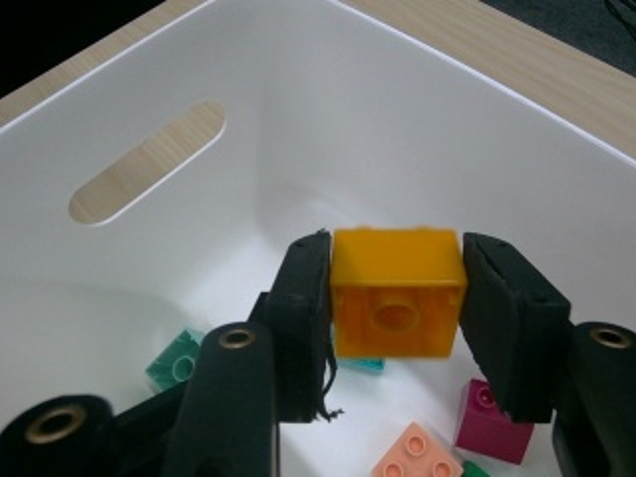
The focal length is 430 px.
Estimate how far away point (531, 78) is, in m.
0.345
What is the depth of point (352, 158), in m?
0.240
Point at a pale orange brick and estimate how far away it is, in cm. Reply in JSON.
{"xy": [416, 454], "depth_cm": 20.5}
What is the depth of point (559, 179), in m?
0.150
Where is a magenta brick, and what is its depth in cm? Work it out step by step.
Location: (489, 422)
Edge pixels: (459, 411), (532, 433)
Span in the image = sqrt((532 - 459)^2 + (433 - 411)^2) = 76 px
True span: about 3.4 cm
Depth = focal length * true span / span in the image = 430 * 3.4 / 76 = 19.2 cm
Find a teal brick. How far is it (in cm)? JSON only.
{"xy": [175, 362], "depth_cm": 22.8}
